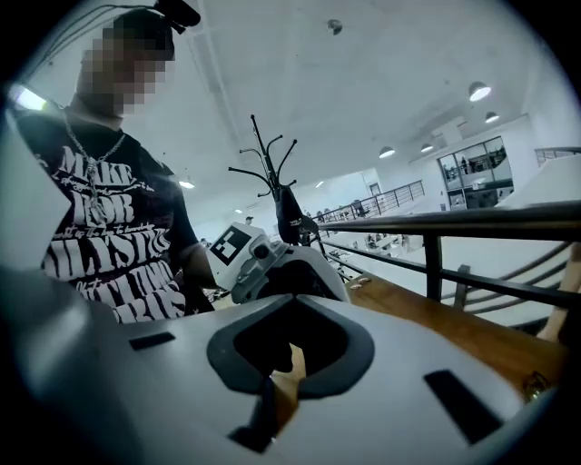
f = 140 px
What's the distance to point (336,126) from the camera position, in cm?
331.9 cm.
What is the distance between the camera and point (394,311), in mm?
386 mm.
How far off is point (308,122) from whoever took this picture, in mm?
3022 mm.
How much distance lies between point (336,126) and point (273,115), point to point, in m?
1.844 m.
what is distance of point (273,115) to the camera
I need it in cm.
263.0 cm.
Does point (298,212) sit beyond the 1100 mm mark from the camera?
No.
